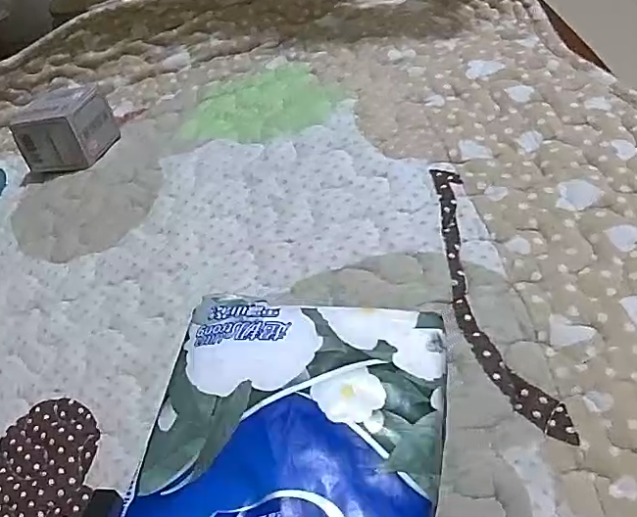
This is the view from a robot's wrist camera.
Work out how far the surface at (26, 200) is from the camera's viewpoint. Measure in centimeters.
29.2 cm
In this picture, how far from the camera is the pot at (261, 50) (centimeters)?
I don't see the pot anywhere in the frame.
Give the pixel coordinates of the quilted worktop.
(607, 300)
Work out how far the blue Vinda tissue pack at (293, 486) is from the camera's viewpoint. Measure in centimeters.
9.1 cm
